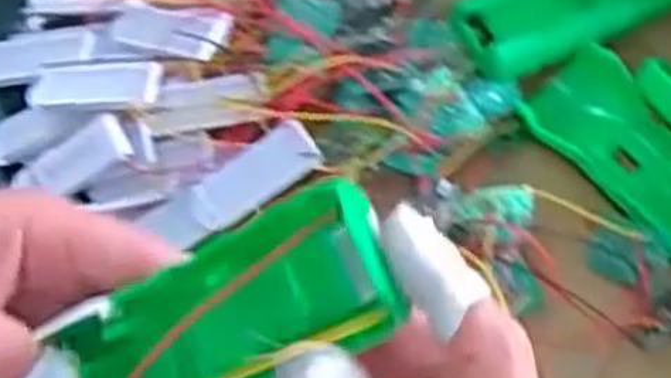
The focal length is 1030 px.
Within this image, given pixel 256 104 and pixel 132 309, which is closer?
pixel 132 309

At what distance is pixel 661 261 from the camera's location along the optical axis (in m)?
0.43

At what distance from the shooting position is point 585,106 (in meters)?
0.46

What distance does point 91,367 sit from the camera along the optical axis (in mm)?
289

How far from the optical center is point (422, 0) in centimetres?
47.1

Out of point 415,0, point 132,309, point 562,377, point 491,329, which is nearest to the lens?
point 491,329

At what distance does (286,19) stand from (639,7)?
0.528 feet

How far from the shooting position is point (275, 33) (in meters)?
0.46

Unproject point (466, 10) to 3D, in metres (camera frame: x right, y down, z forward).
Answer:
(0.059, -0.080, 0.461)

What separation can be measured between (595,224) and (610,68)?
0.07 m

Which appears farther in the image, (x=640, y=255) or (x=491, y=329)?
(x=640, y=255)

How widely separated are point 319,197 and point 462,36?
22.7cm

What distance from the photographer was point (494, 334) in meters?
0.24

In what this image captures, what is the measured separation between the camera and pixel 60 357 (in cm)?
28.8

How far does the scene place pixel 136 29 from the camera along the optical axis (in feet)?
1.56

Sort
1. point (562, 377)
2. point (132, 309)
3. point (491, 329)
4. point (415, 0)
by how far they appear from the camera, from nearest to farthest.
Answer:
1. point (491, 329)
2. point (132, 309)
3. point (562, 377)
4. point (415, 0)

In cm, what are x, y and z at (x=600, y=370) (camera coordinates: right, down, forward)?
(11.1, 7.6, 42.2)

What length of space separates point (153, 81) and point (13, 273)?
6.65 inches

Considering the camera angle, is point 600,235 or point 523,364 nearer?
point 523,364

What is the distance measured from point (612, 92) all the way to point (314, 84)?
0.437 feet

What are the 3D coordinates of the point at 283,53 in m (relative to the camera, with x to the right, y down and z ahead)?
(-0.022, -0.059, 0.455)

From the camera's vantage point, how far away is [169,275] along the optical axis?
284mm
